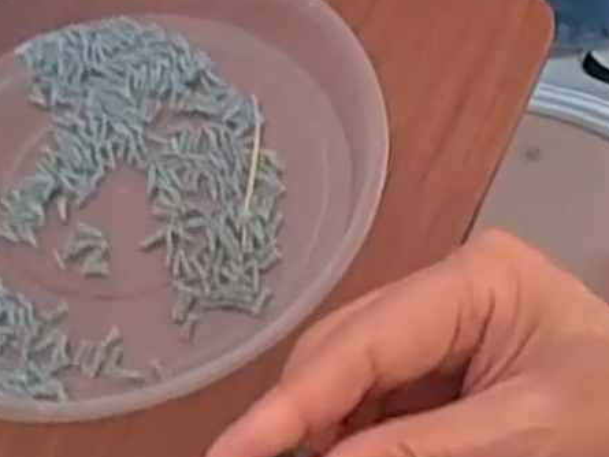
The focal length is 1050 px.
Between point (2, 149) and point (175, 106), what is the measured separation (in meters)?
0.083

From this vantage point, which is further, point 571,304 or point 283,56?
point 283,56

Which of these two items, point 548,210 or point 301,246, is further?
point 548,210

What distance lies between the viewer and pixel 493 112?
1.601 ft

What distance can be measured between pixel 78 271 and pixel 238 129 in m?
0.095

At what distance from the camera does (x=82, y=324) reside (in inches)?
17.47

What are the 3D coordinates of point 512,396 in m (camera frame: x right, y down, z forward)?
(0.050, 0.040, 0.248)

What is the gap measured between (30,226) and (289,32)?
0.152 metres

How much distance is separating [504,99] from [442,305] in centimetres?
26.6

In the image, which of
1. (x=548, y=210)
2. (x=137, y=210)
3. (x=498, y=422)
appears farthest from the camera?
(x=548, y=210)

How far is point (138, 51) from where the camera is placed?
1.695 ft

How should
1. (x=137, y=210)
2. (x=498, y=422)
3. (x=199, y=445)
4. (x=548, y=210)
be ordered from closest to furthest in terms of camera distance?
1. (x=498, y=422)
2. (x=199, y=445)
3. (x=137, y=210)
4. (x=548, y=210)

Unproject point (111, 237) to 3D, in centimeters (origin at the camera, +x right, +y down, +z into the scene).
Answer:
(-8.4, 0.4, 46.6)

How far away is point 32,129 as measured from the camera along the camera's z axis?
1.646 feet

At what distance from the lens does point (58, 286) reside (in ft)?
1.493

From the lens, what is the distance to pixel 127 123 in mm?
496

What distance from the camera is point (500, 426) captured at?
0.799 feet

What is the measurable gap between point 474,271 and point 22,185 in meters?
0.288

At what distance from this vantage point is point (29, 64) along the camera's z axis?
0.520 metres

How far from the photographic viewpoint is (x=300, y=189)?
1.532 feet

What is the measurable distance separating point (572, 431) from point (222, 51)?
0.315 m

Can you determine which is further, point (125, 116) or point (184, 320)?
point (125, 116)

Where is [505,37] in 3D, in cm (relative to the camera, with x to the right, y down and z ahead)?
(10.0, -9.5, 50.9)
